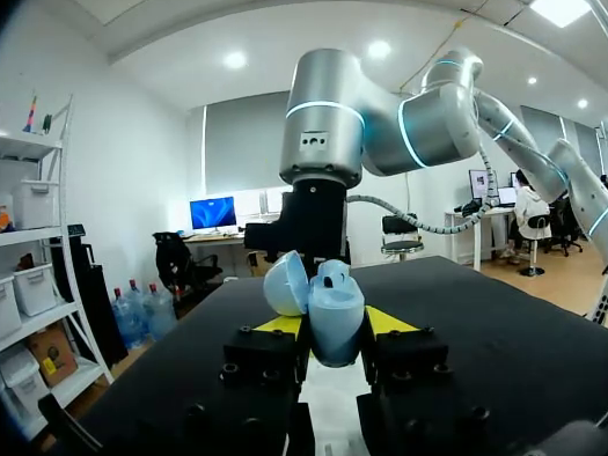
Prompt: Work out whether point (540, 270) or point (446, 311) is the more distant one.
Response: point (540, 270)

Prompt: Range to point (153, 135)? (in feet) Number only.
Response: 7.3

Prompt: How far is point (500, 244) from me, looking through this camera? (in feet) Number only.
Response: 8.2

Prompt: depth from camera for point (288, 63)
(in feet) Number only.
Response: 6.9

Prompt: Does point (169, 126) lie beyond 20 feet of the camera?
Response: No

